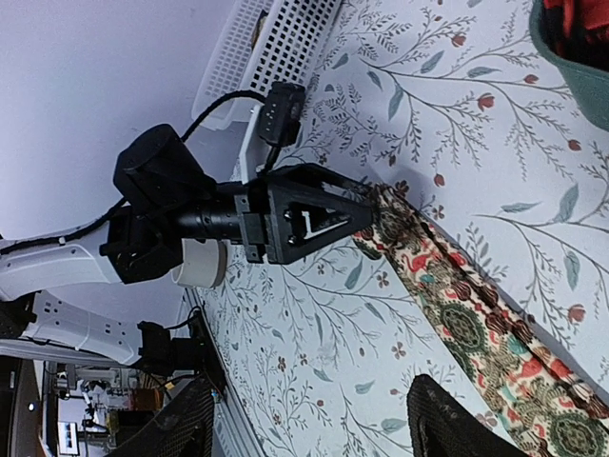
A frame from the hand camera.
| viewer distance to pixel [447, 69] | 24.5 cm |
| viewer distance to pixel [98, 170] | 54.1 cm |
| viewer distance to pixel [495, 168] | 20.2 cm |
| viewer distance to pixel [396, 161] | 28.2 cm |
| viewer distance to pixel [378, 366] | 25.8 cm |
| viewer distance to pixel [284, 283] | 39.7 cm |
